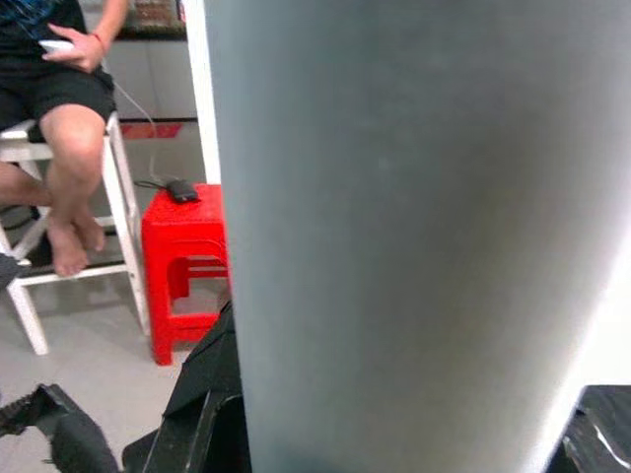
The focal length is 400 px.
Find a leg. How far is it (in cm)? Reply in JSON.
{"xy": [73, 128], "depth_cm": 91.1}
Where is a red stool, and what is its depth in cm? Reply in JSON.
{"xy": [182, 234], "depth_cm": 99.0}
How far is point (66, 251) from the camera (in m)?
0.986
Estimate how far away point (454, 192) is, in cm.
4.1
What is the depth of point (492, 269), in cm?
4.4
